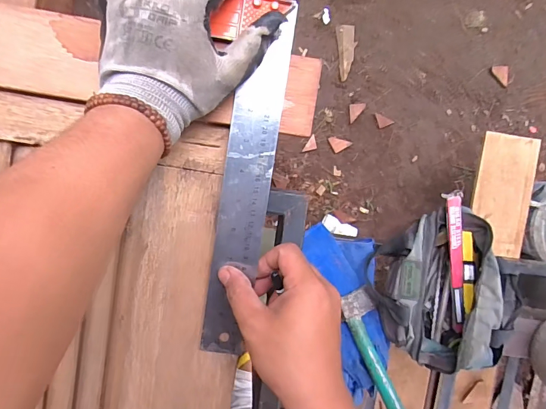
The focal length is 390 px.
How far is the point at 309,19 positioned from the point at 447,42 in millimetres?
519

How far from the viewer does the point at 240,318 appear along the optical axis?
29.9cm

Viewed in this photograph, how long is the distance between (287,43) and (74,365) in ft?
1.129

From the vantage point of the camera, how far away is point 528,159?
121.9cm

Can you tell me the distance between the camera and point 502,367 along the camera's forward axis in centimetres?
133.1

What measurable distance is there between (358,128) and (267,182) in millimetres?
1238

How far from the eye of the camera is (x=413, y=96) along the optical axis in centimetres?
148.0

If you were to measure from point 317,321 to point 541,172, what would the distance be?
160.5 centimetres

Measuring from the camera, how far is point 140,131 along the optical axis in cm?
24.5

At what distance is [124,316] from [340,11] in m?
1.394

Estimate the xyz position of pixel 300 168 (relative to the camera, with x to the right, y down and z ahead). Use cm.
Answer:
(10.5, -13.8, 149.3)

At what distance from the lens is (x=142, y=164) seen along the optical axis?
0.803ft

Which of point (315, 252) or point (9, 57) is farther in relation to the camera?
point (315, 252)

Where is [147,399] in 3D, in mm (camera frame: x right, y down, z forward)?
(-114, 176, 352)

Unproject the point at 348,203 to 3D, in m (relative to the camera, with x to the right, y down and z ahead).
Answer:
(0.297, -0.004, 1.528)

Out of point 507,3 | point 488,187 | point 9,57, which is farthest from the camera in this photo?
point 507,3

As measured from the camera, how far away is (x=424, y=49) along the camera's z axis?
1450 mm

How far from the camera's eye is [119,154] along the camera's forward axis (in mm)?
225

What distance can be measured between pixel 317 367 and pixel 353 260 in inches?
23.89

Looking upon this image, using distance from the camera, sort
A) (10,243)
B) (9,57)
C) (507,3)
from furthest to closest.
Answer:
(507,3) → (9,57) → (10,243)

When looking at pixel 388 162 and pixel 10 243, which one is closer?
pixel 10 243

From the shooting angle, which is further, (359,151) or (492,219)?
(359,151)

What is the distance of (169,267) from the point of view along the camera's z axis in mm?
343
